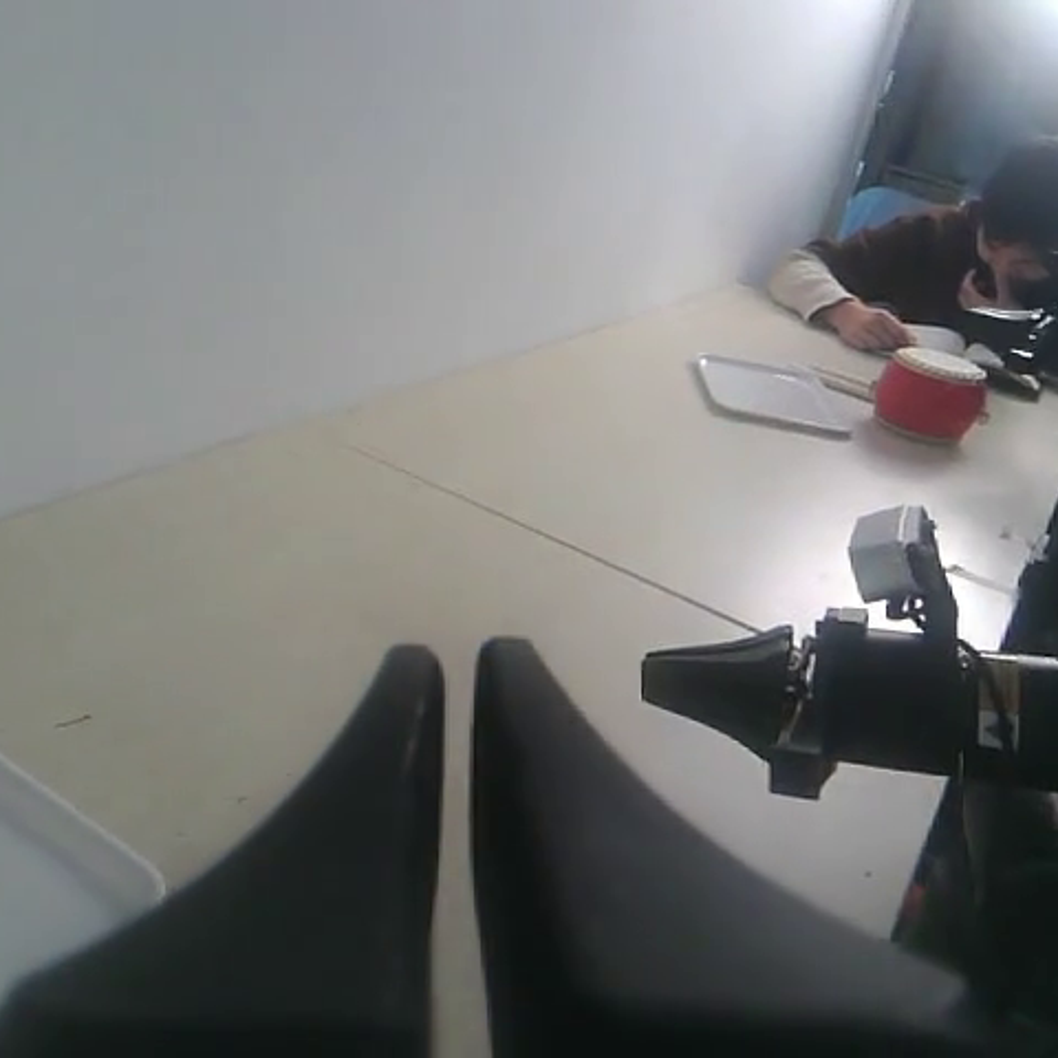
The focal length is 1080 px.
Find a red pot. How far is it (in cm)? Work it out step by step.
Location: (926, 395)
Edges: (919, 439), (941, 351)
Apparent size = sqrt((941 - 919)^2 + (439 - 351)^2) = 91 px
Physical size: about 11.8 cm
Depth = focal length * physical size / apparent size = 1080 * 11.8 / 91 = 140.0 cm
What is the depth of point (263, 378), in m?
1.031
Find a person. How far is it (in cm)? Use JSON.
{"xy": [948, 245], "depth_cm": 177.0}
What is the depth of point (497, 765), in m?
0.093
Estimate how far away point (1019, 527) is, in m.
1.196
